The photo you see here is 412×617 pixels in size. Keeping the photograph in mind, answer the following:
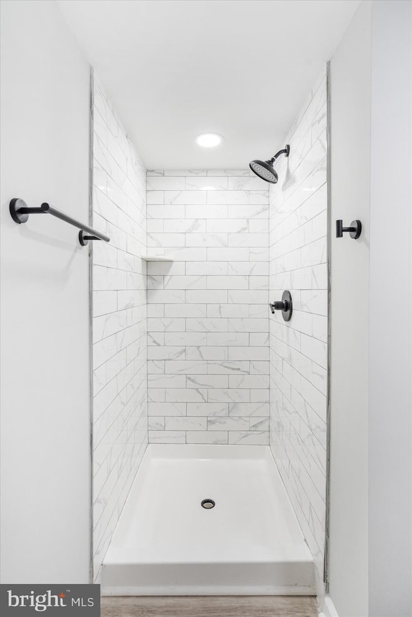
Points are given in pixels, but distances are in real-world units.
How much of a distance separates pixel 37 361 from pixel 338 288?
1053 mm

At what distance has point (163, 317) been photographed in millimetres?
2658

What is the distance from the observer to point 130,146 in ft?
6.87

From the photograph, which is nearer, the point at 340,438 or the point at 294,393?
the point at 340,438

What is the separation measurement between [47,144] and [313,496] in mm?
1757

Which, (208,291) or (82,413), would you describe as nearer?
(82,413)

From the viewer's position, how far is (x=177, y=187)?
8.64 feet

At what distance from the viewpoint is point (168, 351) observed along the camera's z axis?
266cm

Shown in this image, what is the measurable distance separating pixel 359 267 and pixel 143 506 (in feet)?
6.05

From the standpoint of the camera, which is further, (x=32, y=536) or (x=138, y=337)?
(x=138, y=337)

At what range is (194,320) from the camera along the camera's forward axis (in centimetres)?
266

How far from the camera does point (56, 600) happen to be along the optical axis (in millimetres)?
1012

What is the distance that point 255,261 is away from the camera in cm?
263

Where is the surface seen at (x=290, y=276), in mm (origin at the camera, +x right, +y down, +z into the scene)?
(497, -192, 1971)

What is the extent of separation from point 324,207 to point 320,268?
0.25 meters

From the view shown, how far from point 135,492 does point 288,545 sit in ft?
3.13

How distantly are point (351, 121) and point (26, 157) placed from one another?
1.04 m

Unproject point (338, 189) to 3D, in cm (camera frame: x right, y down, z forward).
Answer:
(50, -45, 125)

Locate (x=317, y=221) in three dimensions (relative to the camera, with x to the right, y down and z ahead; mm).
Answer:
(493, -388, 1481)

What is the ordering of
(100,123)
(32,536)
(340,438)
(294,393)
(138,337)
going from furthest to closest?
(138,337) > (294,393) > (100,123) > (340,438) > (32,536)

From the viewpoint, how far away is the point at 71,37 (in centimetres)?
121

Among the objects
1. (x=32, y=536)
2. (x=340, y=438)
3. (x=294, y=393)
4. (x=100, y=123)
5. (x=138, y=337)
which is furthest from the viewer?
(x=138, y=337)

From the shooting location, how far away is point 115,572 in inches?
60.2
